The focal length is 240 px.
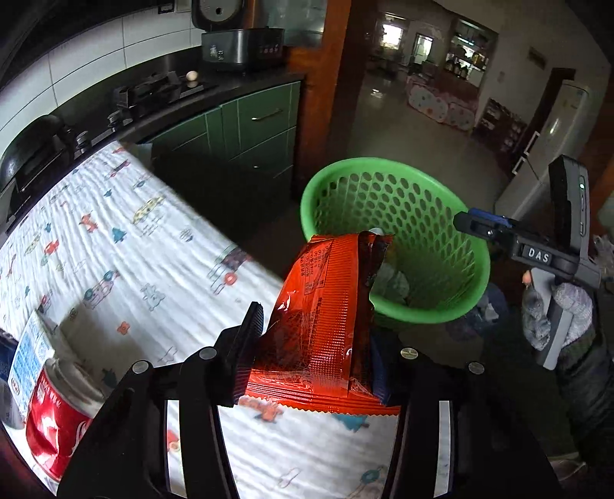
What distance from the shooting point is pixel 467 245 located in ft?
1.006

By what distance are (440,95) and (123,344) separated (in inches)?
170.53

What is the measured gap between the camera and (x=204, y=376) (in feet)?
0.200

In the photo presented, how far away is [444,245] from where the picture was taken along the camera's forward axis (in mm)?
361

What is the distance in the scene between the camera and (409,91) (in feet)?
9.623

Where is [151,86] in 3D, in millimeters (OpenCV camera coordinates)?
(-505, -521, 498)

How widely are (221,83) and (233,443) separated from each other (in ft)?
2.806

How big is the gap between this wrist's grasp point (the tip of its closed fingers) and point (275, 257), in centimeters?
97.9

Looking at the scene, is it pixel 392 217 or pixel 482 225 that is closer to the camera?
pixel 482 225

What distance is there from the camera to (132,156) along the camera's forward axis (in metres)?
0.297

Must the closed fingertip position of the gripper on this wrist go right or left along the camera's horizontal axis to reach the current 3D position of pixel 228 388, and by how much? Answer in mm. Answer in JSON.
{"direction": "left", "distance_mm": 25}

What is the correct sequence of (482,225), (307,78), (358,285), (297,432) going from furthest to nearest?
(307,78) → (482,225) → (297,432) → (358,285)

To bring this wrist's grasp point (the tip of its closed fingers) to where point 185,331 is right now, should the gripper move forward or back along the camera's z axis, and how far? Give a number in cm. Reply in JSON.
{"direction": "forward", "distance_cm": 3.0}

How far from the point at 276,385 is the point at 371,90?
436.5 centimetres

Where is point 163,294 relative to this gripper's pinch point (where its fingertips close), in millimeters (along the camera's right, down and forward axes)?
(-126, 6, 44)

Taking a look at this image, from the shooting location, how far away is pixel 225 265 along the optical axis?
200 millimetres

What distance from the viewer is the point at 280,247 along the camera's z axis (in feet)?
3.725

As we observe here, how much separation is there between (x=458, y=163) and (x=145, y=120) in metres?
2.721

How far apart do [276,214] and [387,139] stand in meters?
1.575

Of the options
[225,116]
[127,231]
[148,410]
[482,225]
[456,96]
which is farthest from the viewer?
[456,96]

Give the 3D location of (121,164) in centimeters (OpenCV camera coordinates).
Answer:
(-30.8, -13.7, 27.9)

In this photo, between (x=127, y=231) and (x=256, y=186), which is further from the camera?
(x=256, y=186)

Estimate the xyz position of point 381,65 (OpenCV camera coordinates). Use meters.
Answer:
(1.650, -4.147, 3.991)

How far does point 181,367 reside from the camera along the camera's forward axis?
0.206ft

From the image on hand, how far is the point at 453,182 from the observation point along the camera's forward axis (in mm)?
1835

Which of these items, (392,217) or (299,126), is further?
(299,126)

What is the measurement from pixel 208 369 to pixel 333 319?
5.4 cm
